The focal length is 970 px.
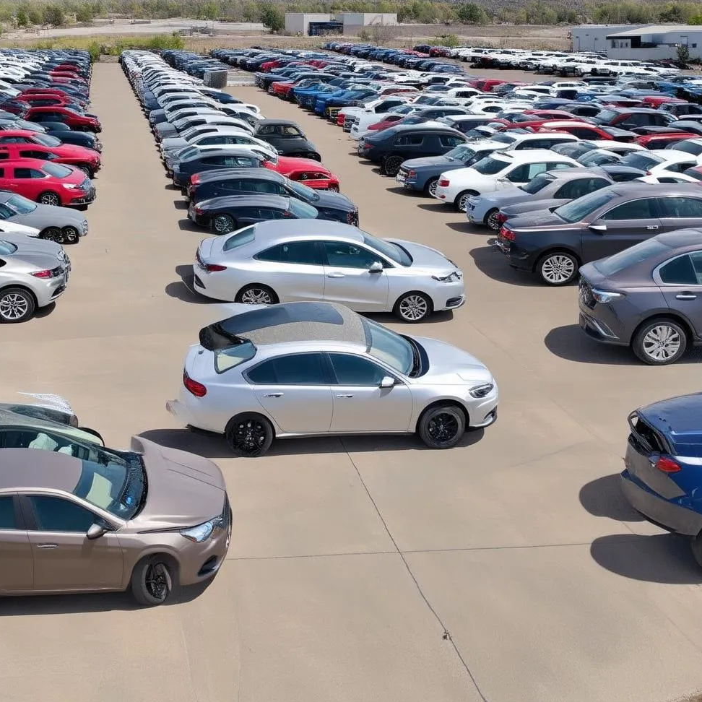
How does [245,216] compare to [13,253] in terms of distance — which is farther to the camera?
[245,216]

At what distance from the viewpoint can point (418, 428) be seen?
394 inches

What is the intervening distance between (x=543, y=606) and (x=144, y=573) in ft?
9.89

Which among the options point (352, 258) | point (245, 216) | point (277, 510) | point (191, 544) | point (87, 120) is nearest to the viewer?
point (191, 544)

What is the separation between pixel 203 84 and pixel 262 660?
48419mm

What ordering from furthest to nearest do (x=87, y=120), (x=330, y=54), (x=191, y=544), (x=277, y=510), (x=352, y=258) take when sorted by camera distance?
(x=330, y=54) → (x=87, y=120) → (x=352, y=258) → (x=277, y=510) → (x=191, y=544)

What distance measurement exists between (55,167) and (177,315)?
9015mm

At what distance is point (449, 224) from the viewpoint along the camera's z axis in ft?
69.9

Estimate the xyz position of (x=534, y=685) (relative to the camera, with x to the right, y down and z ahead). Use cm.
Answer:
(123, 224, 651)

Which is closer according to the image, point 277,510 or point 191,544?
point 191,544

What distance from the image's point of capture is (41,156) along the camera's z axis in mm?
24533

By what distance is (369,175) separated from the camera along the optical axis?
27320mm

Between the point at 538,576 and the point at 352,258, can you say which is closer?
the point at 538,576

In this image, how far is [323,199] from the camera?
1960cm

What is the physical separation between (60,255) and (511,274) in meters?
7.73

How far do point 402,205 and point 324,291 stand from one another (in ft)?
32.1

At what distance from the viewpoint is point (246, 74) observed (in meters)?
65.6

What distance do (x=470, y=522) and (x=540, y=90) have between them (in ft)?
133

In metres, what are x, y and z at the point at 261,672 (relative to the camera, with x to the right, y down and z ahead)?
(-0.60, 2.18, 6.59)

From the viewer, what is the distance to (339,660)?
673 cm

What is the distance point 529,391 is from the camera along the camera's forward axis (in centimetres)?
1180

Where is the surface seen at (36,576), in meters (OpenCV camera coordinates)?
(-2.28, 1.64, 7.05)

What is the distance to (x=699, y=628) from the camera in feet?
23.5
